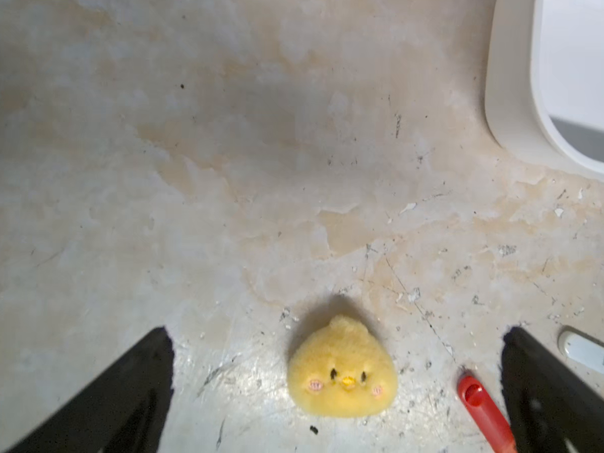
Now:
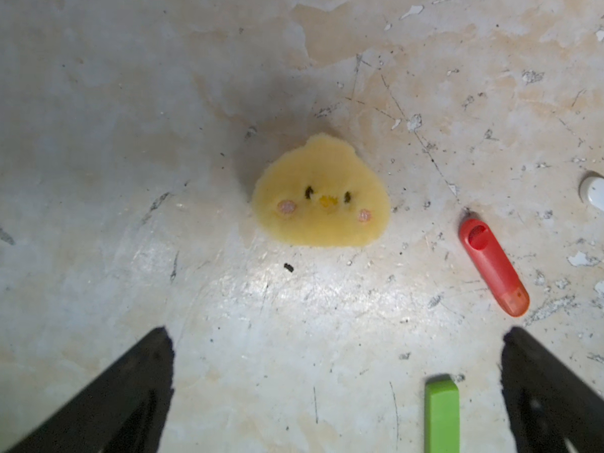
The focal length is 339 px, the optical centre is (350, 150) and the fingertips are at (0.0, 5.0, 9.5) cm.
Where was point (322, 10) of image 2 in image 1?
[340, 213]
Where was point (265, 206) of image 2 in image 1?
[299, 384]
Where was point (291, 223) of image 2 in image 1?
[319, 399]
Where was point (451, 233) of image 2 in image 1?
[451, 389]
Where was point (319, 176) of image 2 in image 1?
[342, 360]
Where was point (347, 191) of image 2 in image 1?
[363, 372]
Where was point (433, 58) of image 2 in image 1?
[426, 242]
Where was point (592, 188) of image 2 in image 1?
[568, 343]
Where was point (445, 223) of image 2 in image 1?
[445, 380]
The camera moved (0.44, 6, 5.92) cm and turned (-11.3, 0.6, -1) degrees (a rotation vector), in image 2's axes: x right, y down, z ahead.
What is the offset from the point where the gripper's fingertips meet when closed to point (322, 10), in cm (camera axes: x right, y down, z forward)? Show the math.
In image 1: (340, 213)
Lens distortion: small, but non-square pixels can throw off triangulation
Depth: about 17.1 cm
Right of the camera: about -1.4 cm
Down from the camera: about -6.6 cm
Offset = (right, down, depth) - fingertips = (-1.4, -6.6, 17.1) - (0.0, 5.0, 9.5) = (-1.4, -11.6, 7.6) cm
Would closing now pinch that exact spot? no
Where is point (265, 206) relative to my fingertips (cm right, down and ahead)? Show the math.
In image 1: (299, 384)
Lens distortion: small, but non-square pixels can throw off triangulation
Depth: about 15.0 cm
Right of the camera: about -3.7 cm
Down from the camera: about 2.3 cm
Offset = (right, down, depth) - fingertips = (-3.7, 2.3, 15.0) - (0.0, 5.0, 9.5) = (-3.7, -2.7, 5.5) cm
Would closing now pinch that exact spot? no
